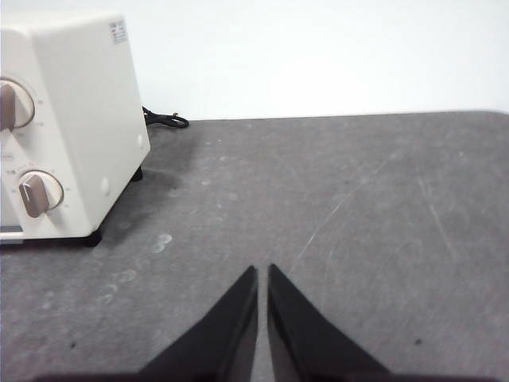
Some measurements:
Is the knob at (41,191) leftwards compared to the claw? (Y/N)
Y

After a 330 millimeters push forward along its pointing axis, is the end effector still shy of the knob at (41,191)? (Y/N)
N

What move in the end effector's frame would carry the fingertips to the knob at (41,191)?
left 182 millimeters / down 37 millimeters / forward 175 millimeters

